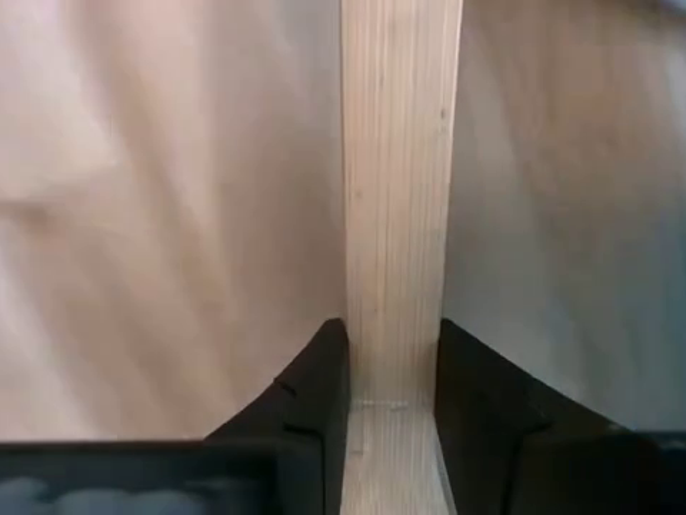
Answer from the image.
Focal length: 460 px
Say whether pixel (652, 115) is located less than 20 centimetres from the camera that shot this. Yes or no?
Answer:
yes
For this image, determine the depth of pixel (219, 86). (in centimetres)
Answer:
11.0
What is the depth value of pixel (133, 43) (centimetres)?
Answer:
10.8
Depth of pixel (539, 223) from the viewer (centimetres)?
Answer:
11.3
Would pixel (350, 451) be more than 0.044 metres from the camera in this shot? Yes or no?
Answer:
yes
